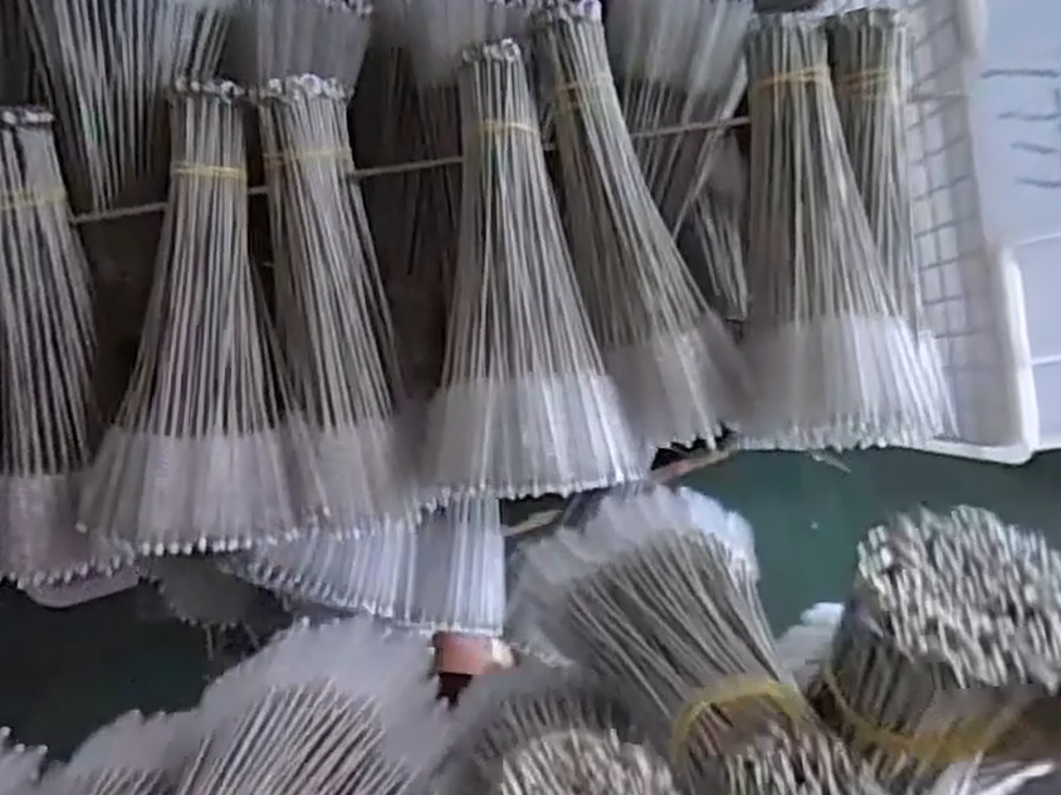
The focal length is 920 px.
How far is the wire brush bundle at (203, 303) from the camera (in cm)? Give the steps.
Opposite edges: (188, 83), (188, 555)
True span ≈ 23.8 cm
Apparent span = 555 - 83 = 472 px
Distance = focal length × true span / apparent span = 920 × 23.8 / 472 = 46.4 cm
